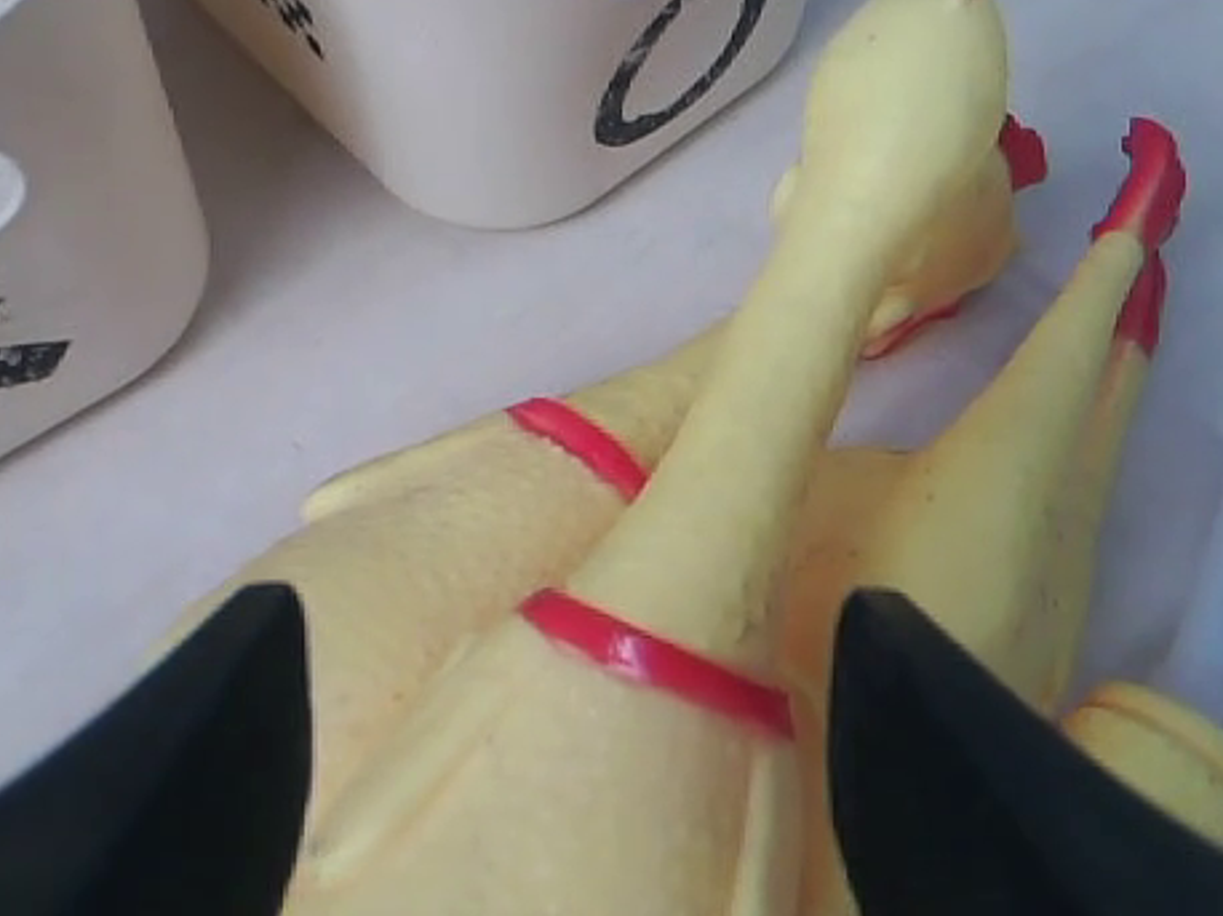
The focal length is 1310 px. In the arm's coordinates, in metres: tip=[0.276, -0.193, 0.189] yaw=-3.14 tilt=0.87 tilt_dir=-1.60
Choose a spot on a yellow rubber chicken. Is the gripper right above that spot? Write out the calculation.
Yellow rubber chicken: pixel (562, 847)
Going straight down, the gripper lands at: (551, 836)
Offset right in the image ≈ 0.001 m
Offset up in the image ≈ -0.001 m
Image right, in the arm's axes = (cos(yaw), sin(yaw)) = (cos(-3.14), sin(-3.14)) = (-1.000, -0.002)
Image up, in the arm's axes = (-sin(yaw), cos(yaw)) = (0.002, -1.000)
Move = offset right · image right + offset up · image up = 0.001 · (-1.000, -0.002) + (-0.001) · (0.002, -1.000) = (-0.001, 0.001) m
New position = tip + move = (0.276, -0.193) + (-0.001, 0.001) = (0.275, -0.192) m
Length of the move = √((-0.001)² + 0.001²) = 0.001 m
Lined up (within 0.02 m)? 0.001 < 0.02, so yes
